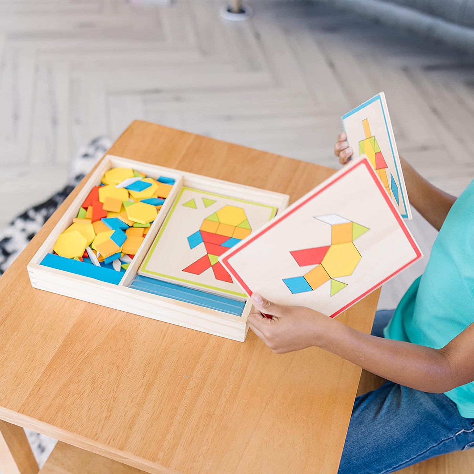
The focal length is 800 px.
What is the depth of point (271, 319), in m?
1.000
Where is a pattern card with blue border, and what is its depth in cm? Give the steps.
Location: (378, 147)
Endpoints: (360, 104), (407, 218)
Size in the image = √((407 − 360)² + (218 − 104)²) = 123 px
Actual size ≈ 16.5 cm
Depth = focal length × actual size / size in the image = 800 × 16.5 / 123 = 107.3 cm
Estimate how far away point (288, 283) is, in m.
0.979
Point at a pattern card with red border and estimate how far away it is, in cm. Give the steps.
Location: (327, 245)
Endpoints: (239, 282), (399, 214)
Size in the image = √((399 − 239)² + (282 − 214)²) = 174 px
Actual size ≈ 20.7 cm
Depth = focal length × actual size / size in the image = 800 × 20.7 / 174 = 95.2 cm
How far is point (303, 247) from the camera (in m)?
0.945
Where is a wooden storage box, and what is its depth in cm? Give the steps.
Location: (140, 297)
Endpoints: (29, 272), (286, 204)
Size in the image = √((286 − 29)² + (272 − 204)²) = 266 px
Actual size ≈ 35.7 cm
Depth = focal length × actual size / size in the image = 800 × 35.7 / 266 = 107.4 cm
